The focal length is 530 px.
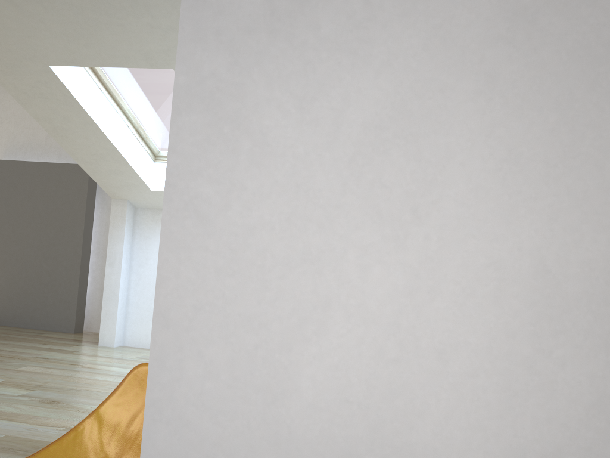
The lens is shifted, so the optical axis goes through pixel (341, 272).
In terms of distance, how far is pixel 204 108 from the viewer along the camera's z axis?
28 centimetres

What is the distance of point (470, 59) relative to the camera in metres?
0.26

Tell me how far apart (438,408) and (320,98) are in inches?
6.5

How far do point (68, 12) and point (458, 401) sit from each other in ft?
14.1

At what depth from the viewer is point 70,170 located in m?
7.04

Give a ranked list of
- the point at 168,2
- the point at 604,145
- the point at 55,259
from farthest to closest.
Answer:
the point at 55,259, the point at 168,2, the point at 604,145

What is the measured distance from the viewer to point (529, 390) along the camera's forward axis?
251mm

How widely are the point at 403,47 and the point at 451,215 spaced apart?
88 mm

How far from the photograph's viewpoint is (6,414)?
3.25 metres

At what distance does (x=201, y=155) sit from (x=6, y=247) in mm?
8191

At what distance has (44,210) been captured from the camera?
7079mm

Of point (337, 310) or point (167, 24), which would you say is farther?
point (167, 24)

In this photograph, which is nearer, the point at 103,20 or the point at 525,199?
the point at 525,199

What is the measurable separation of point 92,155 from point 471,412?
5.84m

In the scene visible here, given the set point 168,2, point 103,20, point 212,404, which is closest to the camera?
point 212,404

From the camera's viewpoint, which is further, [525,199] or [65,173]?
[65,173]

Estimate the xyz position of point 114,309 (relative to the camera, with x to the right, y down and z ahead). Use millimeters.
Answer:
(-2640, 421, 6134)

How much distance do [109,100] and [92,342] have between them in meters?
2.96

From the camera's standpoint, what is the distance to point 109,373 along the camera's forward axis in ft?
15.4

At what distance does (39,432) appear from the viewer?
297cm

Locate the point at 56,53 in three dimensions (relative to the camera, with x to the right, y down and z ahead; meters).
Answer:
(-2.17, -1.67, 4.03)

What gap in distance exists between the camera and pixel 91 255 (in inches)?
287

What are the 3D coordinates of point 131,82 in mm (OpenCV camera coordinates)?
(-1914, -1731, 4813)
